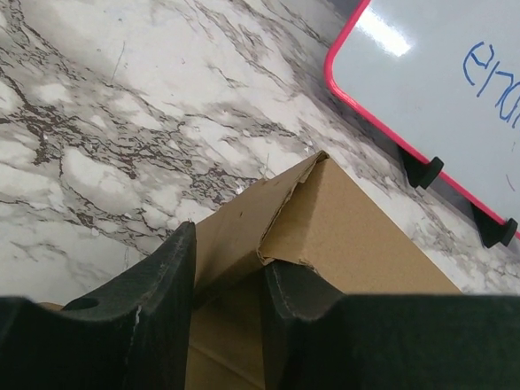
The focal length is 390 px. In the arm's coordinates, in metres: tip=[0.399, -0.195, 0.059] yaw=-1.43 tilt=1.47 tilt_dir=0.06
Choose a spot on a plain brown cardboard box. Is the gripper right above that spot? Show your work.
Plain brown cardboard box: at (305, 219)
Spot straight below the gripper: (225, 230)
Gap right in the picture ~ 0.003 m
Gap up in the picture ~ -0.010 m, after correcting for the viewing angle (in raw pixels, the point is above the landing spot)
Picture right, in the arm's axes = (cos(yaw), sin(yaw)) = (cos(-1.43), sin(-1.43)) = (0.140, -0.990)
Picture up, in the arm's axes = (-sin(yaw), cos(yaw)) = (0.990, 0.140)
Move = gap right * picture right + gap up * picture up = 0.003 * (0.140, -0.990) + (-0.010) * (0.990, 0.140) = (-0.009, -0.004) m
Target = tip + move = (0.399, -0.195) + (-0.009, -0.004) = (0.390, -0.199) m
Distance to move = sqrt((-0.009)**2 + (-0.004)**2) = 0.010 m
Lined up (within 0.02 m)? 0.010 < 0.02, so yes
